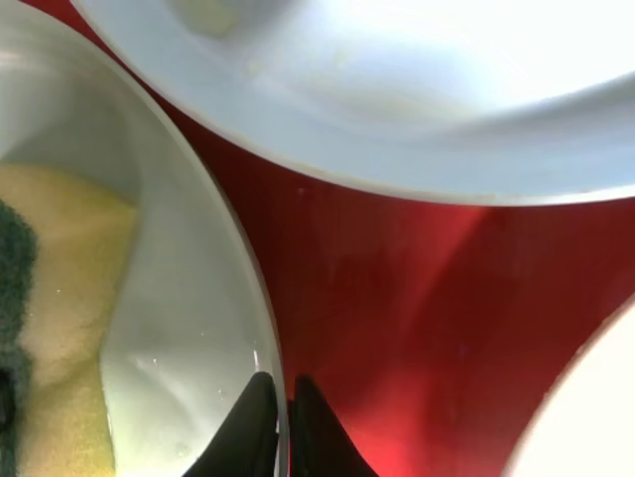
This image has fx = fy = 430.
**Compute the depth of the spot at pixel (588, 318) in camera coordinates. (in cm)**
8.7 centimetres

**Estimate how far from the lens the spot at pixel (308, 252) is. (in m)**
0.101 metres

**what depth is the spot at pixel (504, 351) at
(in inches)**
3.6 inches

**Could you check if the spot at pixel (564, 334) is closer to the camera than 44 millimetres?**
no

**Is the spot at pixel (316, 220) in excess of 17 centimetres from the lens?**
no

